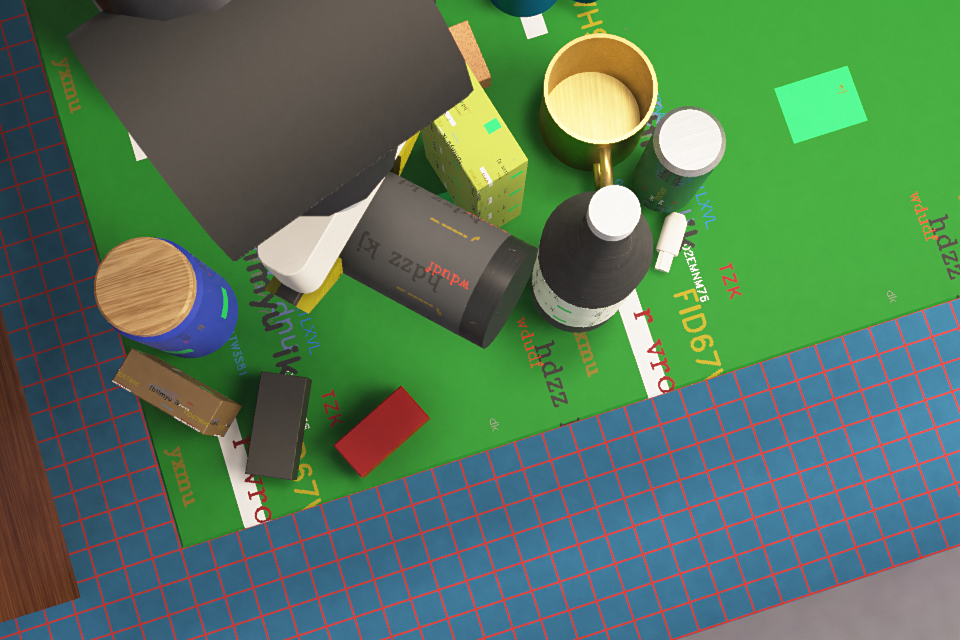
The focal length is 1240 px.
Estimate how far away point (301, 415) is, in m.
0.980
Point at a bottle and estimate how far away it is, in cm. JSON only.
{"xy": [590, 258], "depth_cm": 78.9}
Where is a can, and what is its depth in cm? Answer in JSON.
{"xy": [678, 158], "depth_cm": 89.6}
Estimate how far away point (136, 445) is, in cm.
172.2
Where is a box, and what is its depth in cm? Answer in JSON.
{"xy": [478, 158], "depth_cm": 84.7}
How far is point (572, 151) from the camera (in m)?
0.985
